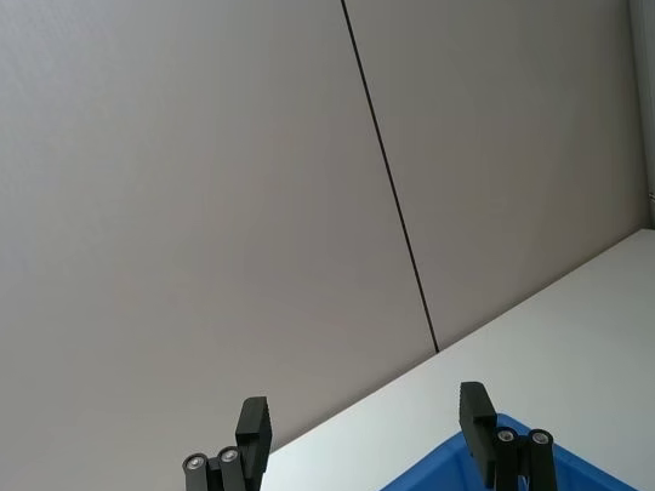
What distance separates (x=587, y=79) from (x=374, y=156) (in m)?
0.36

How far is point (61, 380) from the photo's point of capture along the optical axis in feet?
1.42

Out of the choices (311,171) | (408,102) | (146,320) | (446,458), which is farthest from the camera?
(408,102)

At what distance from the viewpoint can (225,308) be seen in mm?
485

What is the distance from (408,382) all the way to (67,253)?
386 millimetres

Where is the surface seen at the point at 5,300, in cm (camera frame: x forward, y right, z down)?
(40.5, -26.7, 4.5)

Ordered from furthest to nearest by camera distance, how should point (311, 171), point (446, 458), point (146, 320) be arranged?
point (311, 171) → point (146, 320) → point (446, 458)

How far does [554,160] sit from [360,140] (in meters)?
0.31

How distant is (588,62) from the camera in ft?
2.12

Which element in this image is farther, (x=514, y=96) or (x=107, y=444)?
(x=514, y=96)

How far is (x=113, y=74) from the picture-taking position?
41.3cm

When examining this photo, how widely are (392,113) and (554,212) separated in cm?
30.0

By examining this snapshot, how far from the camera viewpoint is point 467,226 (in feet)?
1.97

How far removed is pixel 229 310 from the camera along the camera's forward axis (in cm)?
48.8

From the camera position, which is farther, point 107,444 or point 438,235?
point 438,235

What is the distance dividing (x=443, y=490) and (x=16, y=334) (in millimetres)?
370

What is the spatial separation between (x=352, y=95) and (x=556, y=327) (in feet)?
1.22

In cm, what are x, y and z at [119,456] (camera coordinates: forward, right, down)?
(46.3, -19.9, 20.2)

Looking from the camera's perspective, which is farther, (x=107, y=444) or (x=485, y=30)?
(x=485, y=30)

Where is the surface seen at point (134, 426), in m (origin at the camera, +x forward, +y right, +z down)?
(0.465, -0.185, 0.173)

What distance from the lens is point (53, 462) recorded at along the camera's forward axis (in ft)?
1.44

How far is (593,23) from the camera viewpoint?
0.64 metres

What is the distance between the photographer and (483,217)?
610mm
